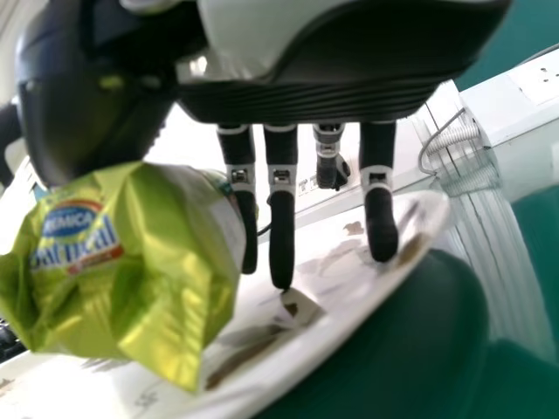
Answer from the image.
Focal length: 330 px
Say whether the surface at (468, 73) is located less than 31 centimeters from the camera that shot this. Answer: No.
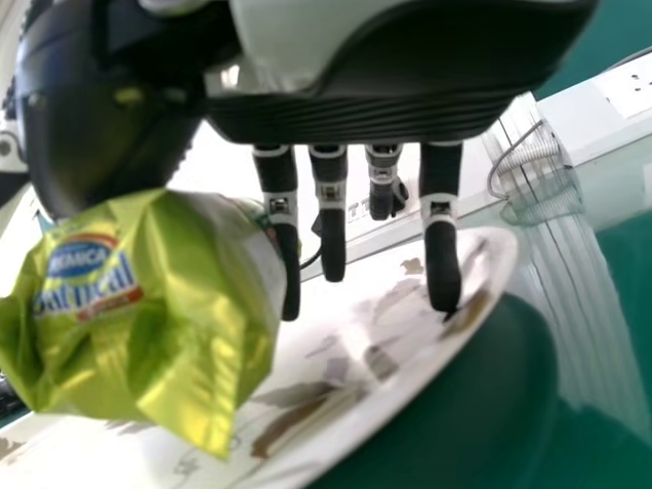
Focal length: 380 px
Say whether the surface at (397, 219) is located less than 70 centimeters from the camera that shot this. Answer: Yes.
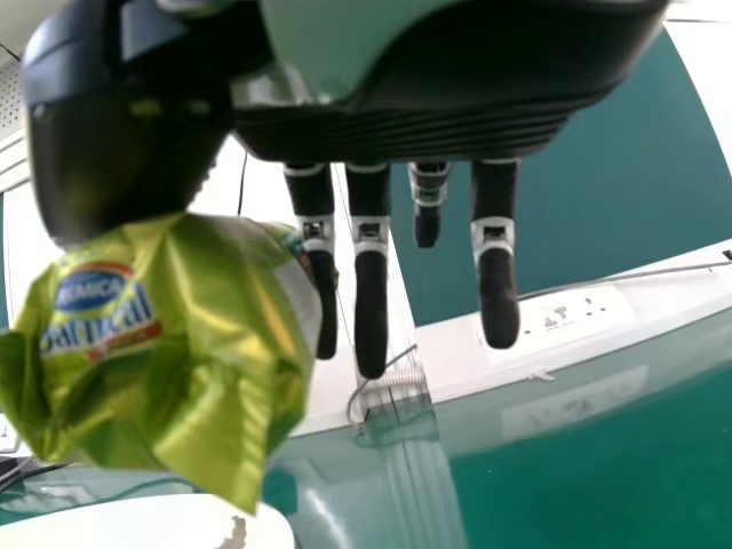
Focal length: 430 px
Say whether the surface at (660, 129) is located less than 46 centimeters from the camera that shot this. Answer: No.
